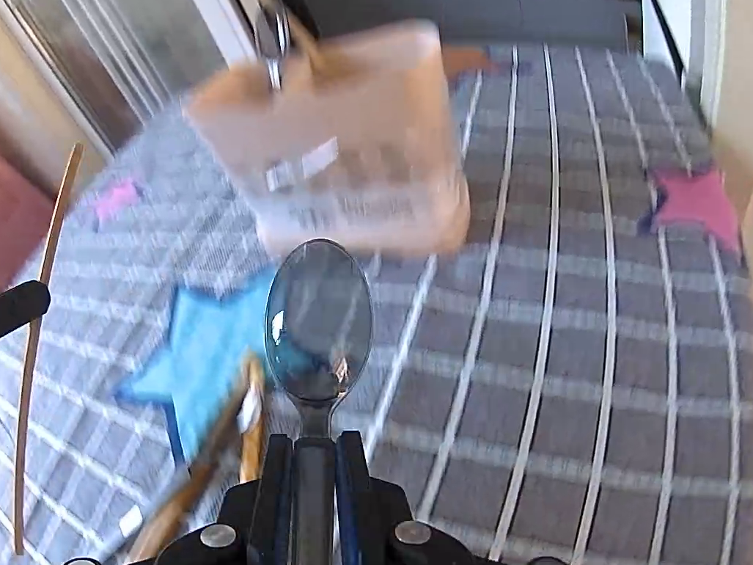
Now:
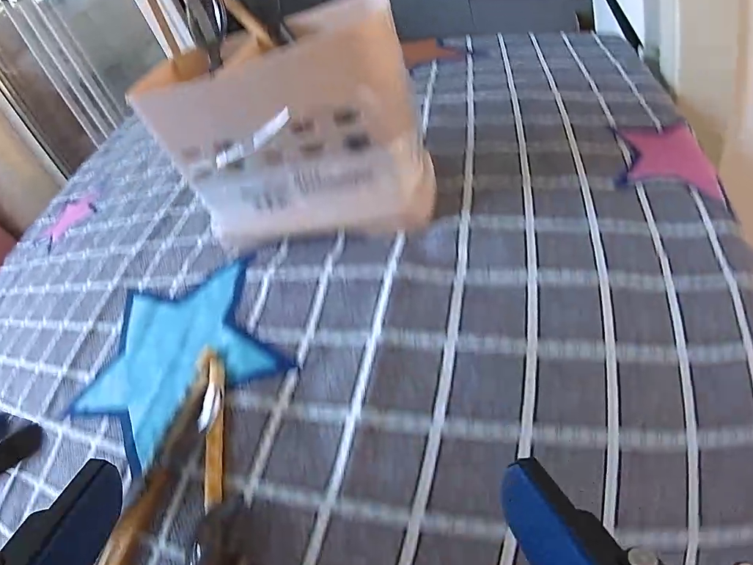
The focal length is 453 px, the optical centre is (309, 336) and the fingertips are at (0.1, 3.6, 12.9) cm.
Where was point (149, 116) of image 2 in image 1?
[203, 128]
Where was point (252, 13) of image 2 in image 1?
[308, 35]
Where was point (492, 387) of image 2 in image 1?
[498, 415]
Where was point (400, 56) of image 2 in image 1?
[445, 88]
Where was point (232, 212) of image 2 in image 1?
[277, 223]
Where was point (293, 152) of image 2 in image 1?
[339, 179]
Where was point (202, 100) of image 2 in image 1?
[256, 124]
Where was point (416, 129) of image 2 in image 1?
[456, 157]
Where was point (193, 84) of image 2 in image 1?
[249, 108]
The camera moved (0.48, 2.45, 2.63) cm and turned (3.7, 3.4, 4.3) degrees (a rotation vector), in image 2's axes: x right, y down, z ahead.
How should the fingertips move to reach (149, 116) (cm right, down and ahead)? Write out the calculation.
Match in image 1: (203, 128)
Lens distortion: too large to triangulate
Depth ≈ 22.7 cm
Right of the camera ≈ -9.2 cm
Down from the camera ≈ -12.7 cm
From the fingertips = (right, down, depth) - fingertips = (-9.2, -12.7, 22.7) - (0.1, 3.6, 12.9) = (-9.3, -16.3, 9.8) cm
Between the fingers? no
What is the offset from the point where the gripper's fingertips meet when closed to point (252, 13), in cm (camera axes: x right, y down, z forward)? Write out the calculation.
Match in image 1: (308, 35)
Lens distortion: too large to triangulate
Depth ≈ 23.1 cm
Right of the camera ≈ -3.6 cm
Down from the camera ≈ -20.4 cm
From the fingertips = (right, down, depth) - fingertips = (-3.6, -20.4, 23.1) - (0.1, 3.6, 12.9) = (-3.7, -24.0, 10.2) cm
Between the fingers? no
